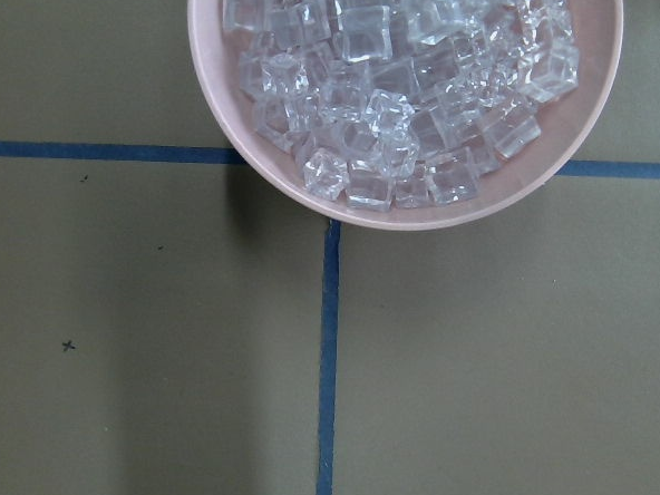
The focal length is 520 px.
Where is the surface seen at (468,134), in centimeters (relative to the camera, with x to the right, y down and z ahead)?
(7.5, -6.1, 27.9)

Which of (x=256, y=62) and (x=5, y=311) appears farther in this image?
(x=5, y=311)

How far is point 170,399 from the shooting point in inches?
13.13

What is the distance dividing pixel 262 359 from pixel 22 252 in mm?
169

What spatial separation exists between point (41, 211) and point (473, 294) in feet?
0.934

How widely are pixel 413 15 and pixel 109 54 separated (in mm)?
197

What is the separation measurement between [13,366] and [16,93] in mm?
177

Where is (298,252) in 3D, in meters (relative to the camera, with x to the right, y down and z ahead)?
(-0.021, 0.003, 0.334)

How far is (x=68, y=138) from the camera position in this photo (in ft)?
1.092

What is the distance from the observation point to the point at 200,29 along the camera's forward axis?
243 millimetres

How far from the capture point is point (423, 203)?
28.3 centimetres

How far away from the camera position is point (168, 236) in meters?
0.334

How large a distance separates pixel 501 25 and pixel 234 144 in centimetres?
15.6

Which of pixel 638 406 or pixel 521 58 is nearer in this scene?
pixel 521 58

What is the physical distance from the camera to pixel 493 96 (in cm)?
27.6

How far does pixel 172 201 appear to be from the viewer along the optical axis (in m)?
0.333

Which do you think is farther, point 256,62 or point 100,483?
point 100,483

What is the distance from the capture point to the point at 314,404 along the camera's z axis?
13.17 inches

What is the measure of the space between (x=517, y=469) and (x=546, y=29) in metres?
0.268

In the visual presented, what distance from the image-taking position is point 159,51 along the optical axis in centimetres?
33.3

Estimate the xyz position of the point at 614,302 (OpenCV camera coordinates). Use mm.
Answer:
(187, 36, 338)
